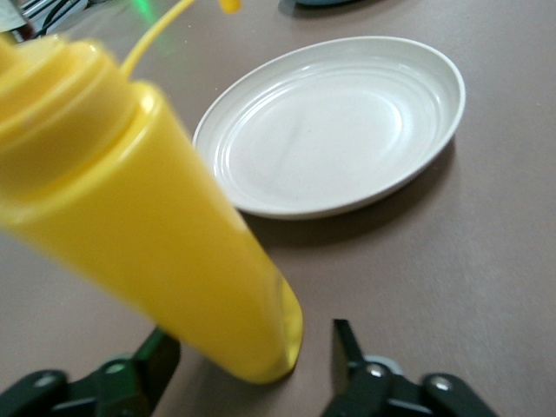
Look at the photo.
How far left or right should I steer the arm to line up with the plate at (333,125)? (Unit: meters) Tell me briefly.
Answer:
0.053 m right to line up with the plate at (333,125).
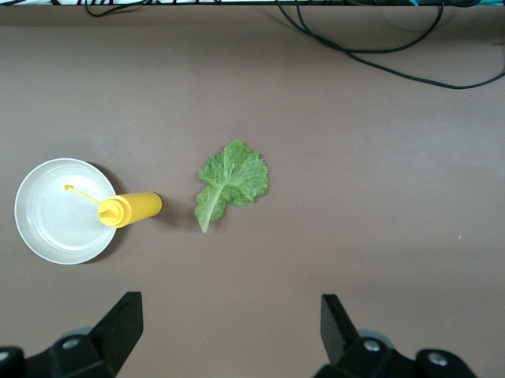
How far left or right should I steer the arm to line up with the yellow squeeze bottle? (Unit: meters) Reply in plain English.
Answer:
0.176 m left to line up with the yellow squeeze bottle.
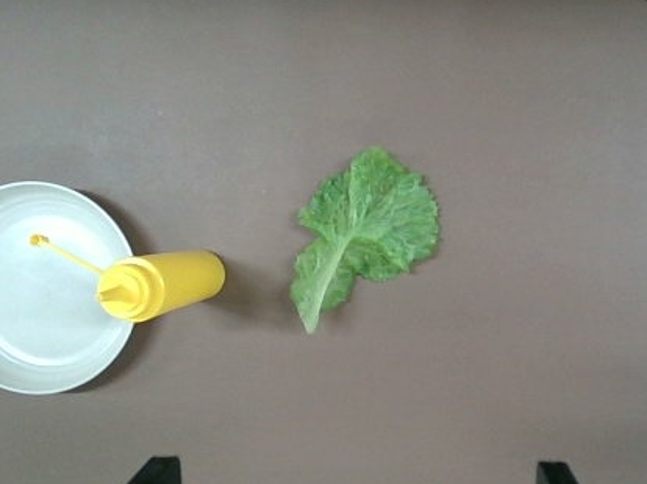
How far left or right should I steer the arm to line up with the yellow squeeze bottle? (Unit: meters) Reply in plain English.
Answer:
0.173 m left to line up with the yellow squeeze bottle.
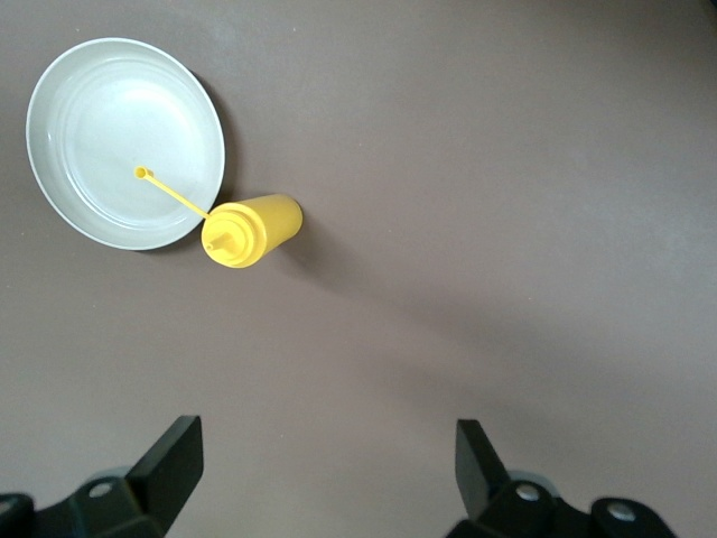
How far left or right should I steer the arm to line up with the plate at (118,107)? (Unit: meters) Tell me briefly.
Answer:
0.229 m left to line up with the plate.
